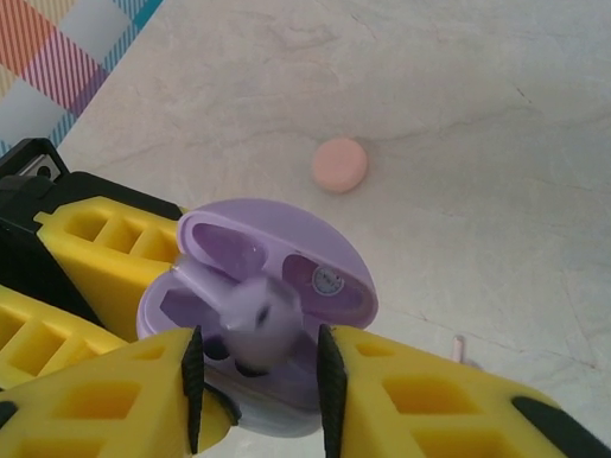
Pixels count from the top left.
[request] Is the pink disc near 339,165's width under 10 cm? Return JSON.
[reply] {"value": true}
[request] Tell me the distance between the camera and the pink disc near 339,165. Report lengths in cm. Return JSON.
[reply] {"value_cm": 39.6}
[request] Guess how far the table near 472,31 is from the lens. Report lengths in cm. Return JSON.
[reply] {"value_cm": 41.2}
[request] how far is it the table near 472,31 to the pink disc near 339,165
Report lengths in cm. Return JSON.
[reply] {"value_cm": 17.2}
